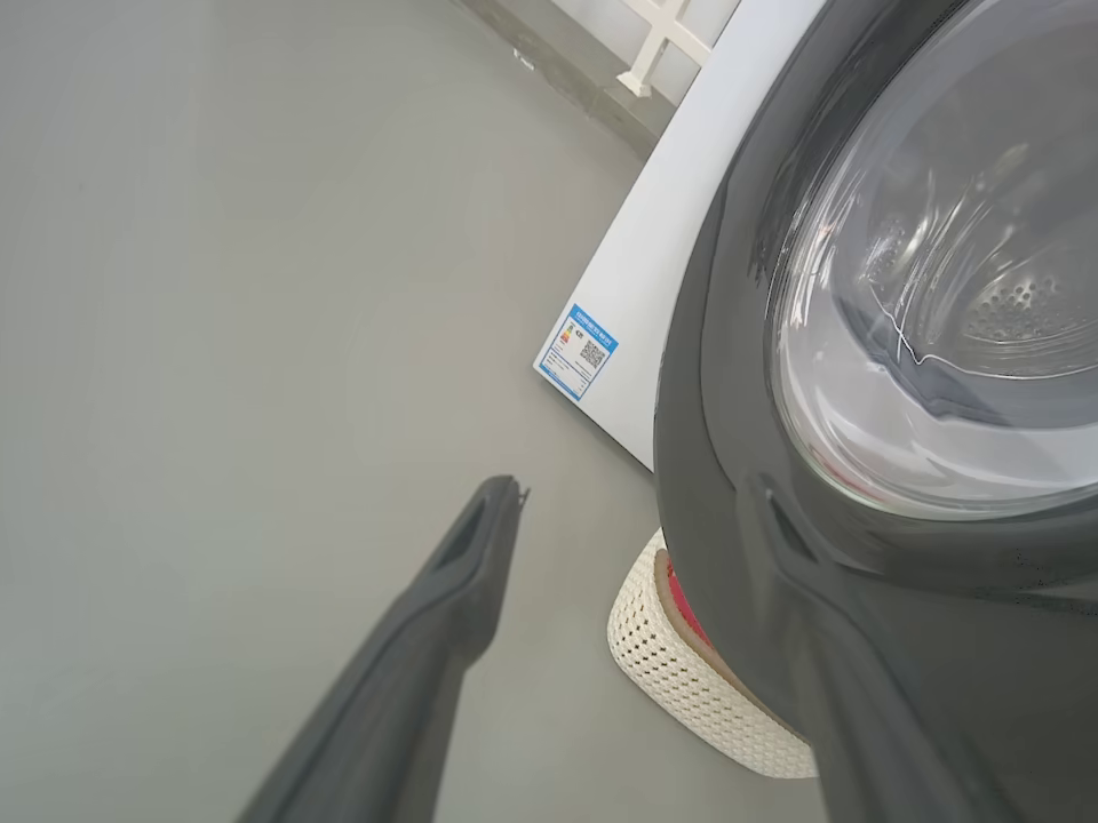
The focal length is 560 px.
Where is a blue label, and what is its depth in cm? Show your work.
Pixel: (579, 351)
Edges: (553, 336), (600, 369)
Size in pixels = √((600 - 553)² + (369 - 336)²) = 57 px
Actual size ≈ 6.4 cm
Depth = focal length × actual size / size in pixels = 560 × 6.4 / 57 = 62.9 cm
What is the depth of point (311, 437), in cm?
50.8
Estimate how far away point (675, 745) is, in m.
0.54
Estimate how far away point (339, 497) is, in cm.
49.2
